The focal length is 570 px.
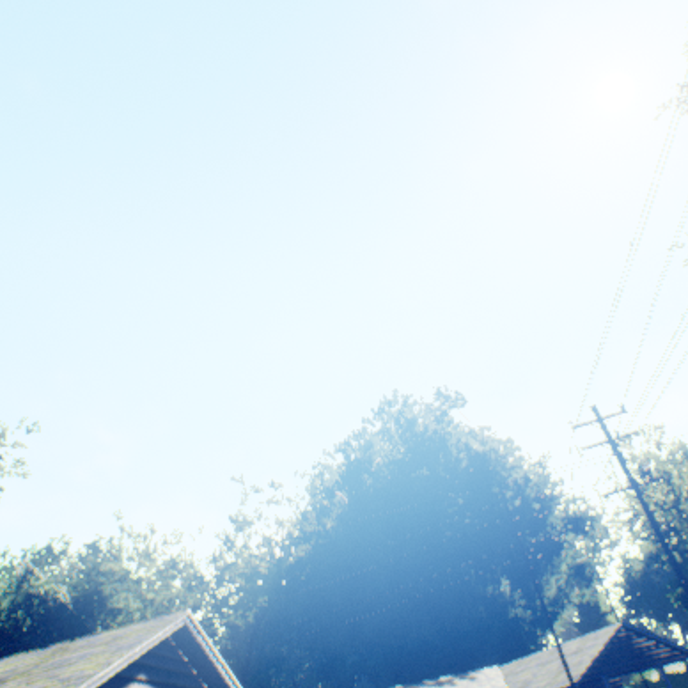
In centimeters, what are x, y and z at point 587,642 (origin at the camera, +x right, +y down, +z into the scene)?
(1370, 1672, 3180)

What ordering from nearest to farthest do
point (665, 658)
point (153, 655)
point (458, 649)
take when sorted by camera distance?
1. point (153, 655)
2. point (665, 658)
3. point (458, 649)

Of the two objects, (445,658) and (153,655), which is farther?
(445,658)

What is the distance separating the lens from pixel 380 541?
48534 mm

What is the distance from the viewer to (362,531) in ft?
182

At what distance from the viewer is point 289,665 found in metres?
82.1

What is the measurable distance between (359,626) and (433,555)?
8.68m

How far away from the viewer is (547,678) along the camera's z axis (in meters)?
30.6

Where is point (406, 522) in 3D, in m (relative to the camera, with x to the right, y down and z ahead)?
(5.36, 14.74, 47.04)

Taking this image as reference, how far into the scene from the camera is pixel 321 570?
160 ft

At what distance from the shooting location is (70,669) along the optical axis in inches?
341

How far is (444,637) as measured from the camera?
43611mm

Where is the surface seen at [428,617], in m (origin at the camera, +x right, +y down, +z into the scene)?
(6.69, 21.25, 44.52)

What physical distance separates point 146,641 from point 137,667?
1146 mm

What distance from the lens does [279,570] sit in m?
46.0

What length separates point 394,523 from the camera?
1905 inches

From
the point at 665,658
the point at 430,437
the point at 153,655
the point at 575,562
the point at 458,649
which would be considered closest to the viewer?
the point at 153,655

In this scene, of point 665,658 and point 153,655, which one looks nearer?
point 153,655

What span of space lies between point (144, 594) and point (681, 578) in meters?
42.2

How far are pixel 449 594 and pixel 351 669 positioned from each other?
10.6m

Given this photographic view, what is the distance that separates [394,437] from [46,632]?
1453 inches

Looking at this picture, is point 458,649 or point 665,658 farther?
point 458,649

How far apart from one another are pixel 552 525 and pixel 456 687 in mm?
32900
